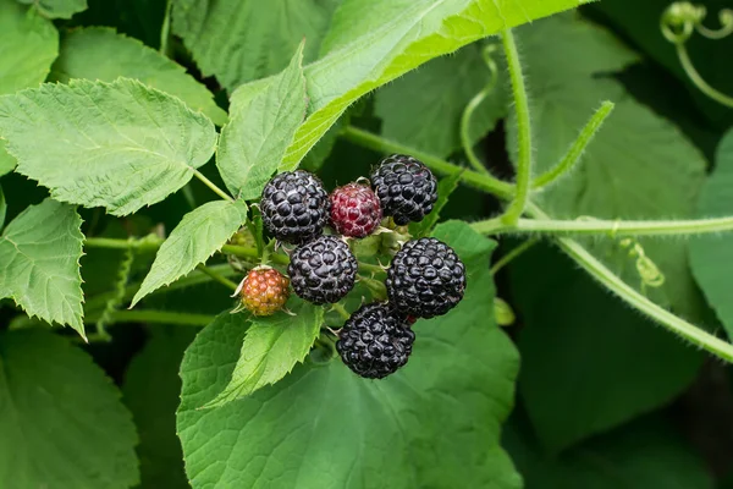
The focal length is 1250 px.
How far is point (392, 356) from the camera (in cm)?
22.3
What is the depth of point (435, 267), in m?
0.219
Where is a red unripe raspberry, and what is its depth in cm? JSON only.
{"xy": [354, 210], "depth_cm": 22.1}
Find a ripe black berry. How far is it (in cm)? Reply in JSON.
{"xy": [425, 279], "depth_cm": 21.7}
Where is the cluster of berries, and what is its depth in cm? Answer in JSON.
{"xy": [339, 267], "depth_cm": 21.5}
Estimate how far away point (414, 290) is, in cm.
21.9
